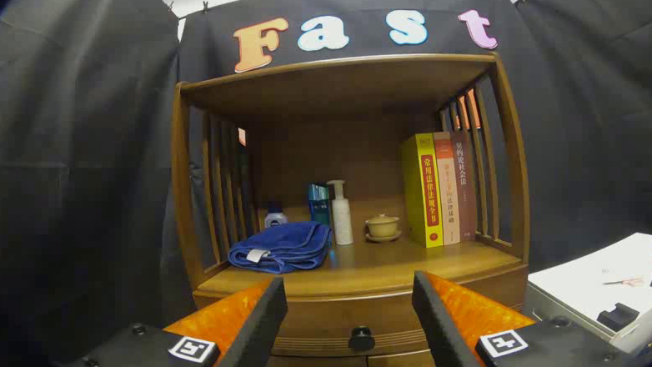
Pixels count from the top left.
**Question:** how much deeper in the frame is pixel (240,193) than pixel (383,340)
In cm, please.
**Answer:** About 32.6 cm further away.

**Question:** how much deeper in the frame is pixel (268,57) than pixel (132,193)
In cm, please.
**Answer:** About 37.6 cm further away.

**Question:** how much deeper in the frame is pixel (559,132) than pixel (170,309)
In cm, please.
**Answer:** About 16.0 cm further away.

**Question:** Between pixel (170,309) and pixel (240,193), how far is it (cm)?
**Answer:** About 65.3 cm apart.

